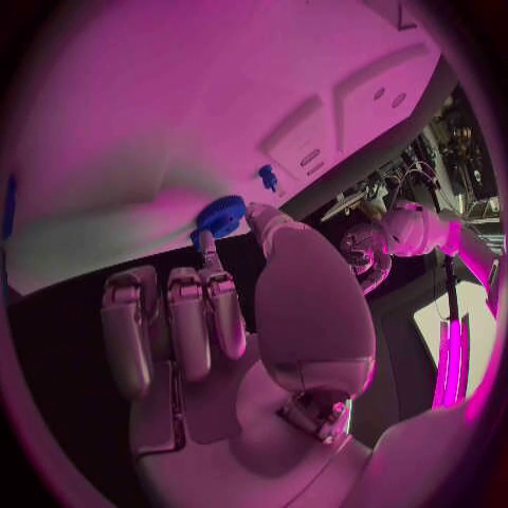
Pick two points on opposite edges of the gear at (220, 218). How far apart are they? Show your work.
Actual span ≈ 7.8 cm
Opposite edges: (191, 238), (245, 202)
Span in pixels = √((245 − 191)² + (238 − 202)²) = 65 px
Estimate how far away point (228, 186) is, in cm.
12.9
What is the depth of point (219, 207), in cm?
14.1
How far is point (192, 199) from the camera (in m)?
0.116
